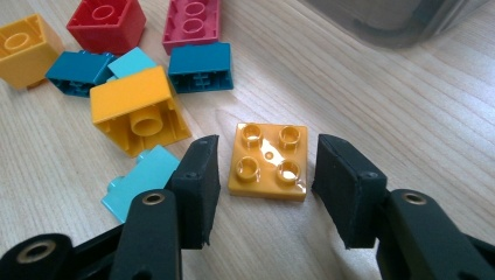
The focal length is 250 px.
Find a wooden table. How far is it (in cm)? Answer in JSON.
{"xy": [409, 110], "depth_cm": 12.3}
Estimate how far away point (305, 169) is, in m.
0.101
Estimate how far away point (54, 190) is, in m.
0.118
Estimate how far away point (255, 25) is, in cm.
16.2
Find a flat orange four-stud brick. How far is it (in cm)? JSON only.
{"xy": [269, 161], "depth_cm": 10.4}
